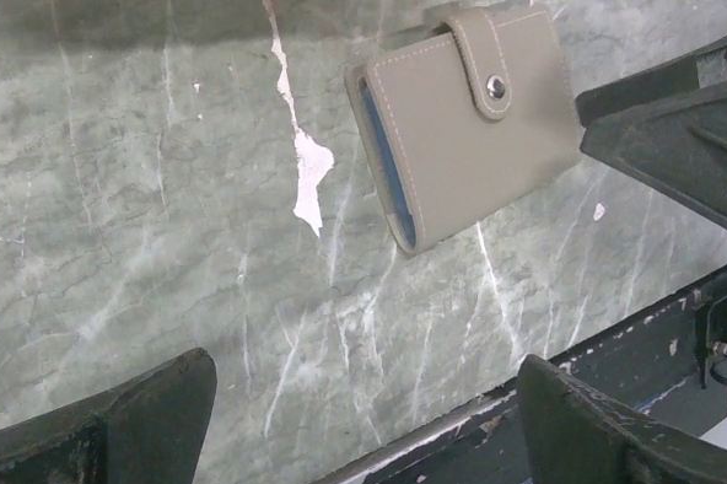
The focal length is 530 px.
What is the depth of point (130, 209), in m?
0.170
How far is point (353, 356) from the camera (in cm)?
22.6
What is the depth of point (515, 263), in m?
0.269
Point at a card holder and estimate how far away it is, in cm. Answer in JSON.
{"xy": [461, 98], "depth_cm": 20.9}
